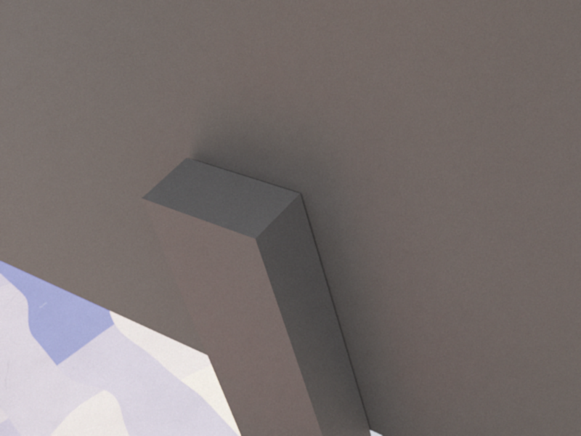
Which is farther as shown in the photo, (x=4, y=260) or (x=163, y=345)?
(x=163, y=345)

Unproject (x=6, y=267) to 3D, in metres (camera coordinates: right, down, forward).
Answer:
(-0.222, 0.038, 0.852)

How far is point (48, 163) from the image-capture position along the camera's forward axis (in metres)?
0.49

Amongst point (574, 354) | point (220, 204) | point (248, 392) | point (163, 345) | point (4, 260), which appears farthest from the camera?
point (163, 345)

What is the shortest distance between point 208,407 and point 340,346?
289mm

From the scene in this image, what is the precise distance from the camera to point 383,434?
45.4cm

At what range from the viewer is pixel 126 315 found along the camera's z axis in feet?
1.79

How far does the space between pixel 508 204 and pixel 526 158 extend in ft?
0.07

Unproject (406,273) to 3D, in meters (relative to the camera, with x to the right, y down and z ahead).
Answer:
(0.039, 0.019, 0.368)

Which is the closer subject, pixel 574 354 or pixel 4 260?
pixel 574 354

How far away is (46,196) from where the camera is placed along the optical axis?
513mm

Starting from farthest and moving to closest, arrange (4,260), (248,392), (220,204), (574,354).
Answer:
(4,260) → (248,392) → (220,204) → (574,354)

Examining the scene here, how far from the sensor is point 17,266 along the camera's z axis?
1.963 feet

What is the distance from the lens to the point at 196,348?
1.698 feet

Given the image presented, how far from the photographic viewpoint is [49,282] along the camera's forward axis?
58.3 cm

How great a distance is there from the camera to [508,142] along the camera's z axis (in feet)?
0.97

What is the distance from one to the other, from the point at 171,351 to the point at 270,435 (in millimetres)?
288

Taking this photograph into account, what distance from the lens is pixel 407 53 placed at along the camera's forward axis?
299 millimetres

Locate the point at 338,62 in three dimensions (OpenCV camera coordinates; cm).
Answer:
(1.4, -4.6, 32.0)

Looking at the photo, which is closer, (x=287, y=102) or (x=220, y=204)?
(x=287, y=102)

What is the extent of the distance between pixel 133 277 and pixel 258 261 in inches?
6.08

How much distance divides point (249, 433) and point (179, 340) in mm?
72
